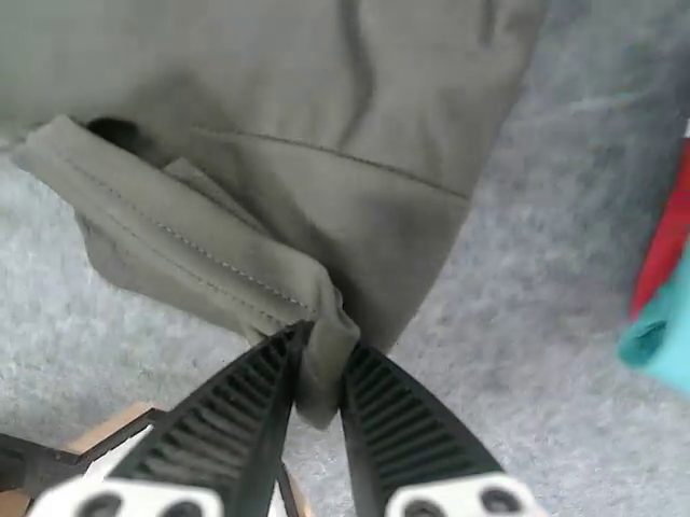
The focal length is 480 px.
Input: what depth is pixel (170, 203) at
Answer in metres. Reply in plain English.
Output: Depth: 0.171 m.
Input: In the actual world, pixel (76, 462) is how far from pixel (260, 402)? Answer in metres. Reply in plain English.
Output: About 0.220 m, straight-line.
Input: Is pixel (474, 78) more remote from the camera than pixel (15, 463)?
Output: no
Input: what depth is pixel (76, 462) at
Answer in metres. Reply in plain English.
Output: 0.260 m.
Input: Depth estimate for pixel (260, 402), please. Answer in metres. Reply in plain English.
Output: It's about 0.100 m away.
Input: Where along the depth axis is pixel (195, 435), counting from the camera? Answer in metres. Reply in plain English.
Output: Roughly 0.088 m from the viewpoint.
